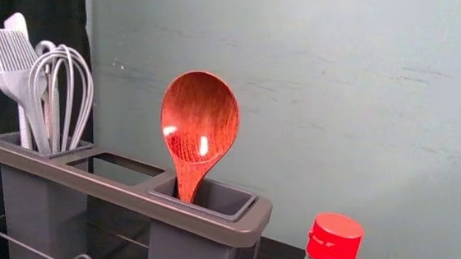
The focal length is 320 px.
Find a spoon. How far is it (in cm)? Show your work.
Location: (200, 111)
Endpoints: (165, 143), (239, 124)
Span in pixels = sqrt((239 - 165)^2 + (143 - 124)^2) = 76 px
True span ≈ 5.6 cm
Distance = focal length * true span / span in pixels = 320 * 5.6 / 76 = 23.6 cm
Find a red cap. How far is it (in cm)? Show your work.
Location: (334, 236)
Endpoints: (309, 233), (358, 248)
Span in pixels = sqrt((358 - 309)^2 + (248 - 233)^2) = 51 px
True span ≈ 2.8 cm
Distance = focal length * true span / span in pixels = 320 * 2.8 / 51 = 17.6 cm
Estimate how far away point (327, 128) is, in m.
0.711
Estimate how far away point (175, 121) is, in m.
0.242
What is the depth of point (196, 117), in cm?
24.2
